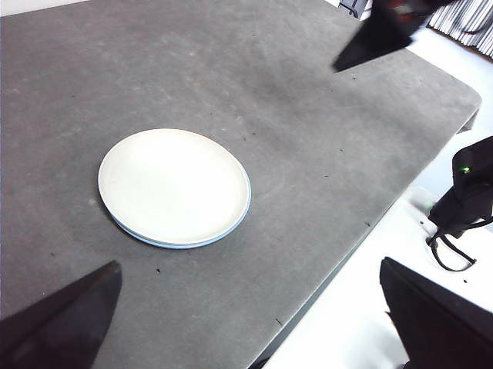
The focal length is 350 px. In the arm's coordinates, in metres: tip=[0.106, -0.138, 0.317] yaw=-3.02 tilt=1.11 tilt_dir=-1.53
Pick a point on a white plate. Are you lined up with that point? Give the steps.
White plate: pixel (173, 185)
Spot straight below the gripper: below the image
Offset right in the image ≈ -0.070 m
Offset up in the image ≈ 0.283 m
Image right, in the arm's axes = (cos(yaw), sin(yaw)) = (cos(-3.02), sin(-3.02)) = (-0.993, -0.121)
Image up, in the arm's axes = (-sin(yaw), cos(yaw)) = (0.121, -0.993)
Move = offset right × image right + offset up × image up = -0.070 × (-0.993, -0.121) + 0.283 × (0.121, -0.993) = (0.104, -0.273) m
New position = tip + move = (0.106, -0.138) + (0.104, -0.273) = (0.210, -0.411) m
Distance to move = √(0.104² + (-0.273)²) = 0.292 m
Lined up (within 0.02 m)? 0.292 ≥ 0.02, so no
